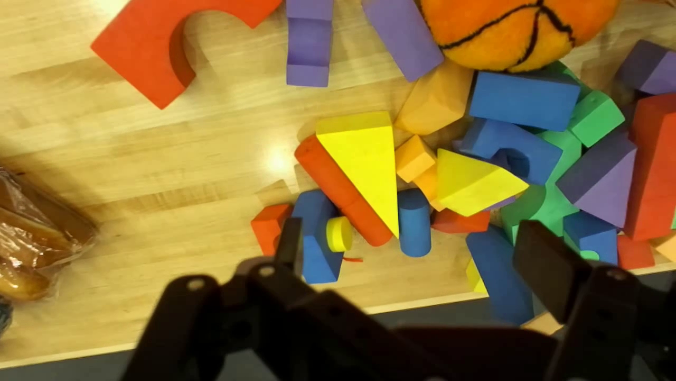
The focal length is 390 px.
Depth reading at the red cylinder located at (345, 195)? Answer: About 41.7 cm.
For a 1 cm opening, is the red cylinder located at (345, 195) narrow enough? Write 1 for yes and 0 for no. Answer: 0
